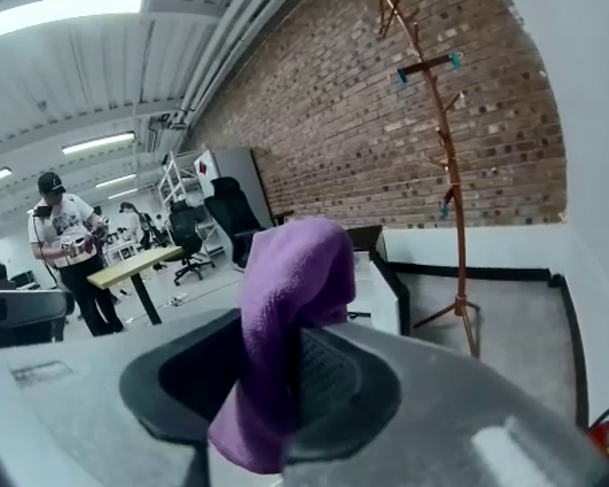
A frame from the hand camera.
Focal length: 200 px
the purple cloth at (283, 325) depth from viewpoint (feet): 0.3
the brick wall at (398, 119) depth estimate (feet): 3.7
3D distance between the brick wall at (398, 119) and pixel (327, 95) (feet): 1.9
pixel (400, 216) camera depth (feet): 4.8
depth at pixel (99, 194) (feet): 9.6
